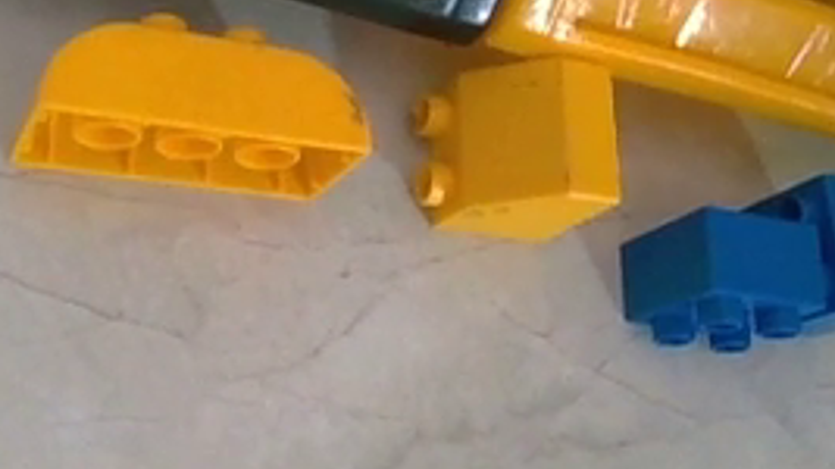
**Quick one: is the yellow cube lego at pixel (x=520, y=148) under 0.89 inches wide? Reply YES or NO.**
NO.

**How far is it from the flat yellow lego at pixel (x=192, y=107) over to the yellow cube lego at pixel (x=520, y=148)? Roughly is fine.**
3 inches.

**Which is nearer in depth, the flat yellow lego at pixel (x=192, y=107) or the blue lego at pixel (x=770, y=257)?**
The flat yellow lego.

